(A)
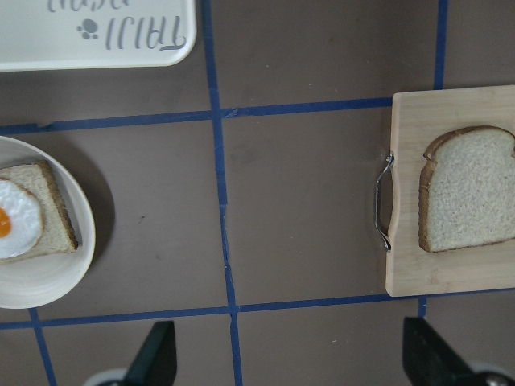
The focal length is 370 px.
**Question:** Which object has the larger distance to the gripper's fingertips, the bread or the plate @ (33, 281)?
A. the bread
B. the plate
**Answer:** B.

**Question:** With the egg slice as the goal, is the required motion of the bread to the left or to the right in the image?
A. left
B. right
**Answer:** A.

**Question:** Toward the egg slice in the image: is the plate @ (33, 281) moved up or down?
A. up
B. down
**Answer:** A.

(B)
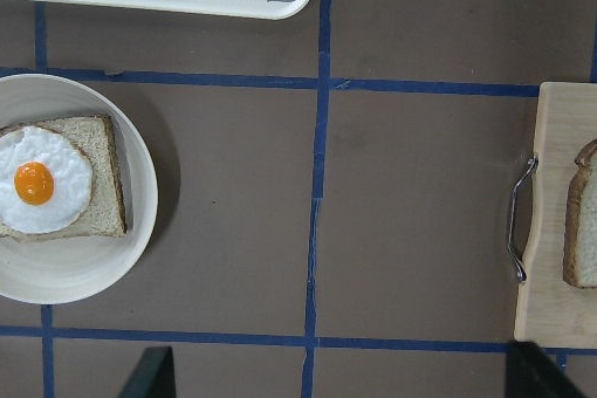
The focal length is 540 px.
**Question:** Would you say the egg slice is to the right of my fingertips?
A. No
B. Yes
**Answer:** A.

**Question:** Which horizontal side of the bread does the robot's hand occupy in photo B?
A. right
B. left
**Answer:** A.

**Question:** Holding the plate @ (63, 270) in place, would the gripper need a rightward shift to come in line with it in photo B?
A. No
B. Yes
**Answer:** A.

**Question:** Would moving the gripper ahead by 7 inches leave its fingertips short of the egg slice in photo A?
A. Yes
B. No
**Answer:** A.

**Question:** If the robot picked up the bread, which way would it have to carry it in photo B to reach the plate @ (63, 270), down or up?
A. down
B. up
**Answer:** A.

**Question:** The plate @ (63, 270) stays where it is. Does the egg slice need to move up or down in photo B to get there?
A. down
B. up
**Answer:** A.

